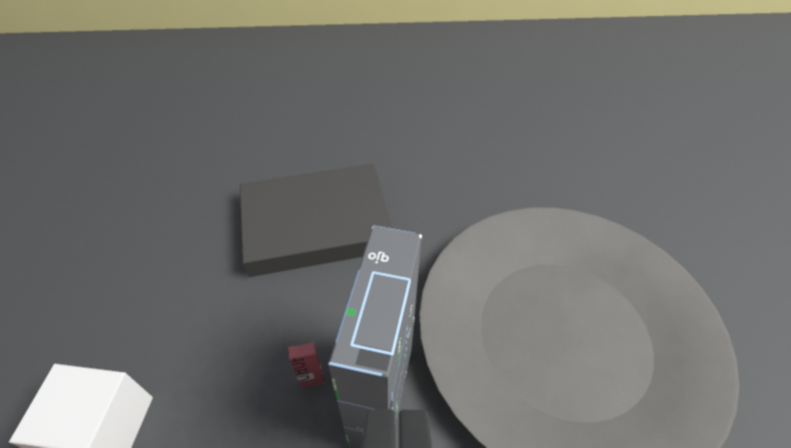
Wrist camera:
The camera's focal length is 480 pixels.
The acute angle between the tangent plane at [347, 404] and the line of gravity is 0°.
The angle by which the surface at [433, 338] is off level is 24°.
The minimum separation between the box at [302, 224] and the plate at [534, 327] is 41 mm.
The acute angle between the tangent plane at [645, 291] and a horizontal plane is 20°.
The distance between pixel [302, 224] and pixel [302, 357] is 135 mm.
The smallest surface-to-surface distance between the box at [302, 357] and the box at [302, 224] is 95 mm.
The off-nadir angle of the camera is 38°.
